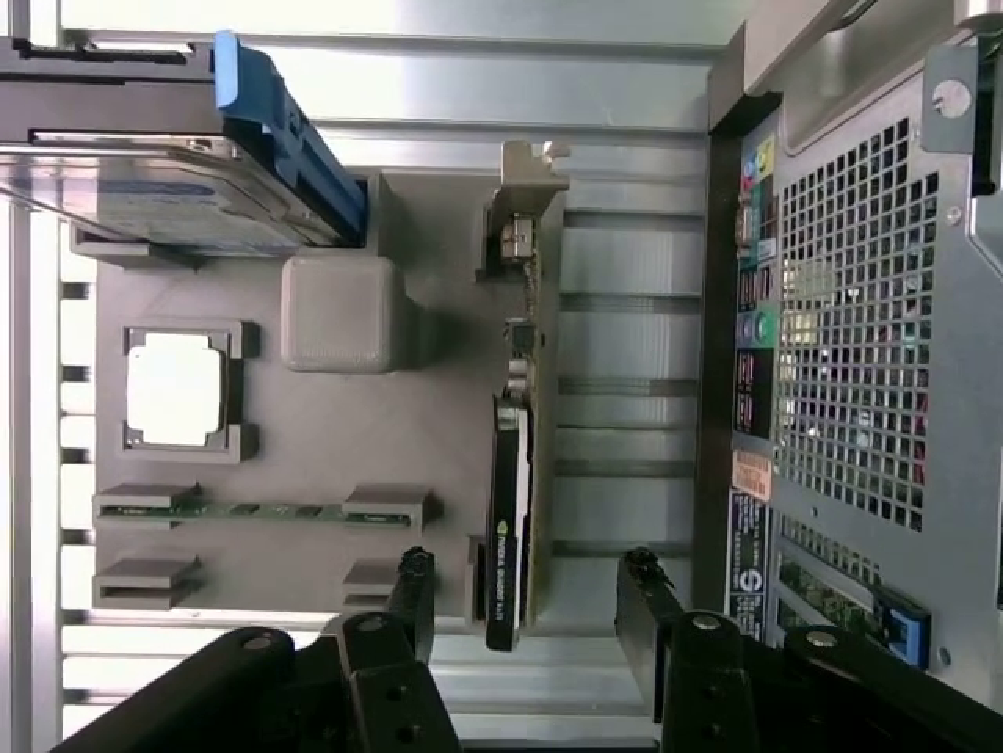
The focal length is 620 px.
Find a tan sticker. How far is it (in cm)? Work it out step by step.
Location: (749, 469)
Edge pixels: (750, 494), (753, 453)
Apparent span = sqrt((753 - 750)**2 + (494 - 453)**2) = 41 px
Physical span ~ 1.7 cm
Distance from the camera = focal length * physical span / apparent span = 620 * 1.7 / 41 = 25.7 cm
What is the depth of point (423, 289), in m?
0.29
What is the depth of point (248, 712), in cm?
8.8
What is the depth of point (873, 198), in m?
0.18
